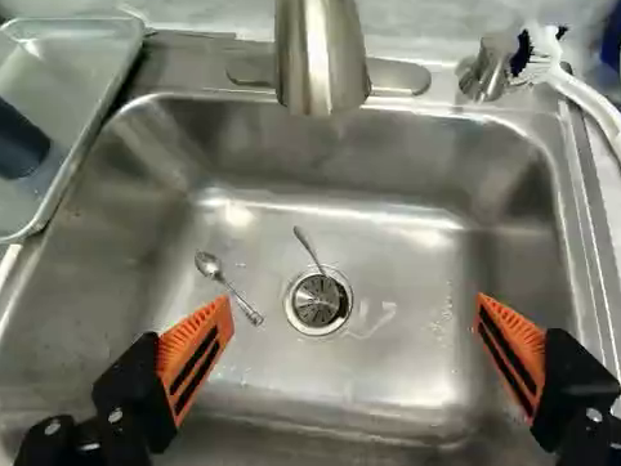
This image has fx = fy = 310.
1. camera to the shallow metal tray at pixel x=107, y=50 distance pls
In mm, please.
454 mm
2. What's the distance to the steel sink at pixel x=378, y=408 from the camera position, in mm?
432 mm
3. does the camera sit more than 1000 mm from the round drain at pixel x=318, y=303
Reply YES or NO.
NO
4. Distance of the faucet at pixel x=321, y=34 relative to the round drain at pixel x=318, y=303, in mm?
415 mm
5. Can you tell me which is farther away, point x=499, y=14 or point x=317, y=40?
Point x=499, y=14
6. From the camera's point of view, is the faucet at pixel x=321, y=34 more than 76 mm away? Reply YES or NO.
YES
